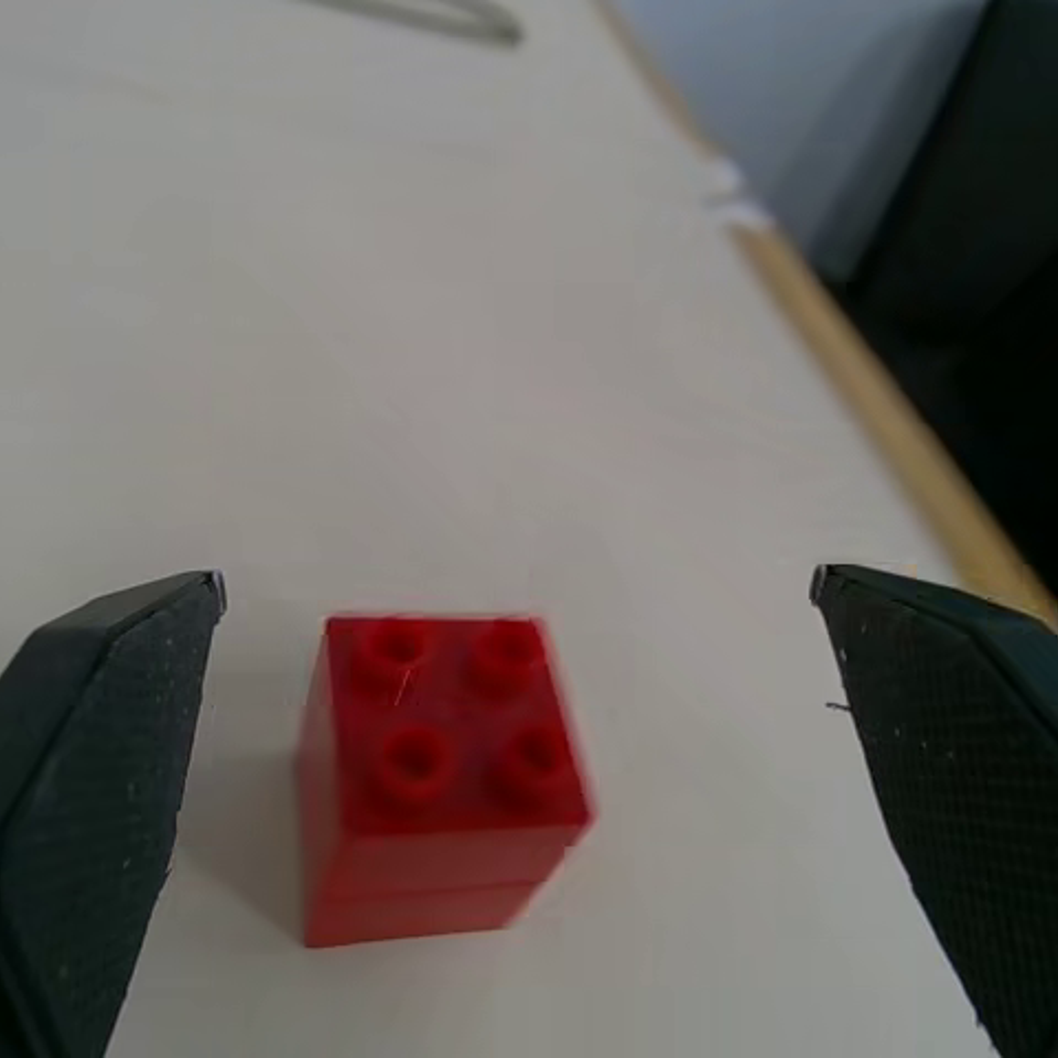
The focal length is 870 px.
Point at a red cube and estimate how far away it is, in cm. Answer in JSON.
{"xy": [441, 792], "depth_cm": 11.0}
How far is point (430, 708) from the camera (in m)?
0.121
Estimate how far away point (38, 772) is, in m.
0.061
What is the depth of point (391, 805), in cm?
10.9
